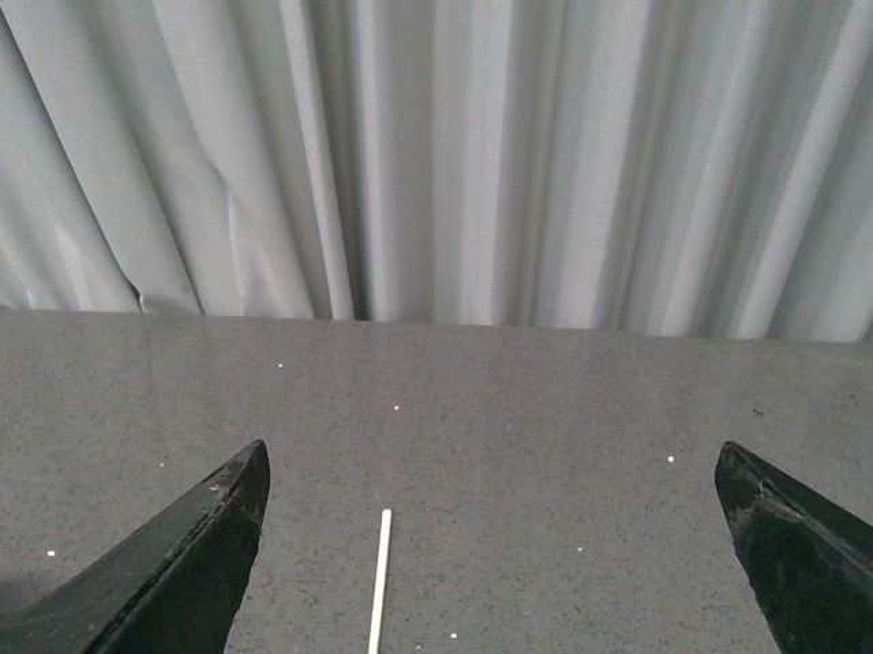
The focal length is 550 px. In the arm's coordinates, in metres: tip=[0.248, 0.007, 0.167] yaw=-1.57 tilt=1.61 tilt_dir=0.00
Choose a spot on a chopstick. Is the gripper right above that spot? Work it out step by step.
Chopstick: pixel (379, 579)
Where the gripper would land: below the image
Gap right in the image: about -0.054 m
Gap up in the image: about 0.185 m
Image right, in the arm's axes = (cos(yaw), sin(yaw)) = (cos(-1.57), sin(-1.57)) = (0.001, -1.000)
Image up, in the arm's axes = (-sin(yaw), cos(yaw)) = (1.000, 0.001)
Move = gap right * image right + gap up * image up = -0.054 * (0.001, -1.000) + 0.185 * (1.000, 0.001) = (0.185, 0.054) m
Goal = tip + move = (0.248, 0.007) + (0.185, 0.054) = (0.433, 0.061) m
Length of the move = sqrt(0.185^2 + 0.054^2) = 0.193 m
Lined up (within 0.02 m)? 0.193 >= 0.02, so no
